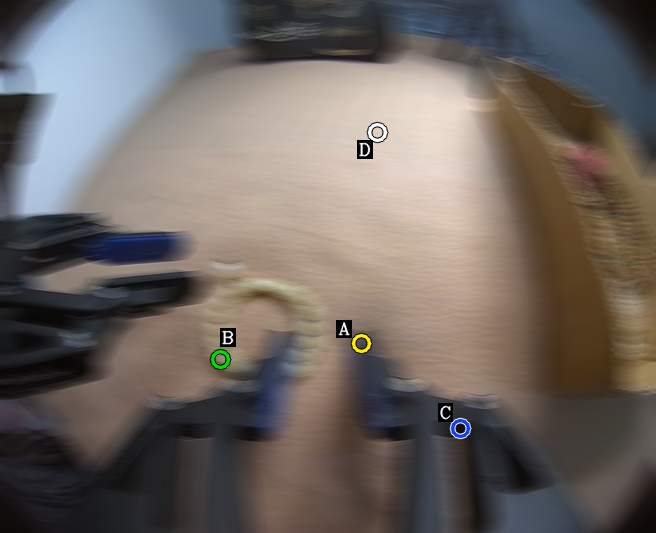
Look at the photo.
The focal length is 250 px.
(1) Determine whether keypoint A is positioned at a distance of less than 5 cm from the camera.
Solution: nope
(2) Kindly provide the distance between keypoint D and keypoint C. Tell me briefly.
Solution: Around 19.4 cm.
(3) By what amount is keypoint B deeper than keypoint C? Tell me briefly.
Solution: Around 6.2 cm deeper.
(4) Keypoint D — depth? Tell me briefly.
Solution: Roughly 17.2 cm.
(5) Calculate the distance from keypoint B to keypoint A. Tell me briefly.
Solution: ~7.6 cm
